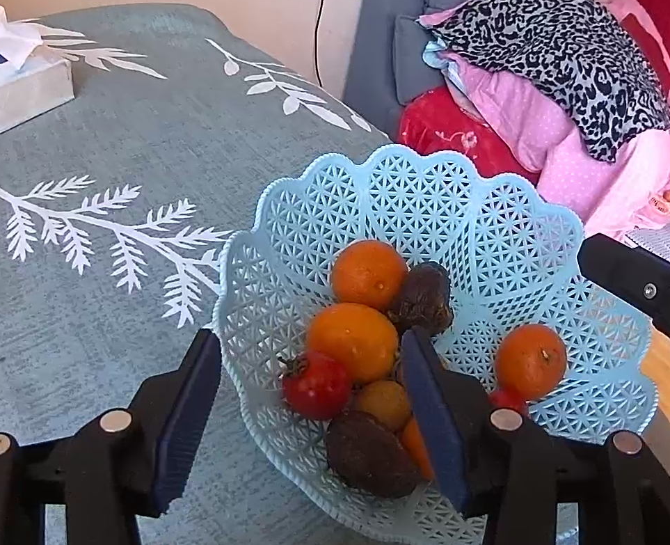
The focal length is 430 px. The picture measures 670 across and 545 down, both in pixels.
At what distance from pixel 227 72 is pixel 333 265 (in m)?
0.282

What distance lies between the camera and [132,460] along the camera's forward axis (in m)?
0.068

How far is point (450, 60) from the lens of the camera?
1.271 meters

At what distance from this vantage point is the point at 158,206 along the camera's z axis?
25.2 centimetres

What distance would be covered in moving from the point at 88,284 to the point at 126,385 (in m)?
0.064

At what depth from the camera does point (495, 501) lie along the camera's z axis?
67 mm

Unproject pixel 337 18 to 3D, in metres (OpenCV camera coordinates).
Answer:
(0.020, -0.913, 1.355)

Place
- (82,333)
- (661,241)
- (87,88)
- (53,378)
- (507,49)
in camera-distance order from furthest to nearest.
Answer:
(507,49) → (661,241) → (87,88) → (82,333) → (53,378)

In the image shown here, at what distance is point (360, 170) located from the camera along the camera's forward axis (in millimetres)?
237

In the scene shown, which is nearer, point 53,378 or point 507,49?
point 53,378

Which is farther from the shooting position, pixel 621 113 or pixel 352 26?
pixel 352 26

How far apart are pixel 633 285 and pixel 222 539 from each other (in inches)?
7.08

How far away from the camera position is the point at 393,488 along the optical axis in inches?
5.48

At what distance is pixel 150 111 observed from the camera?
1.035 feet

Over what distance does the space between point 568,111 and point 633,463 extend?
1200mm

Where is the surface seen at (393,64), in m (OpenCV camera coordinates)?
(0.217, -0.734, 1.388)

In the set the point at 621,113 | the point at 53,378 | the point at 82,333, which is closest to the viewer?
the point at 53,378

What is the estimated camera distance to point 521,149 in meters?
1.173

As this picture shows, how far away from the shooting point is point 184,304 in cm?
21.1

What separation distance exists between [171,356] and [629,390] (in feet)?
0.735

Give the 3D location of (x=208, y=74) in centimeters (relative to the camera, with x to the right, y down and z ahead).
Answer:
(-12.5, -19.4, 37.8)

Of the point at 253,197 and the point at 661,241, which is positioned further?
the point at 661,241
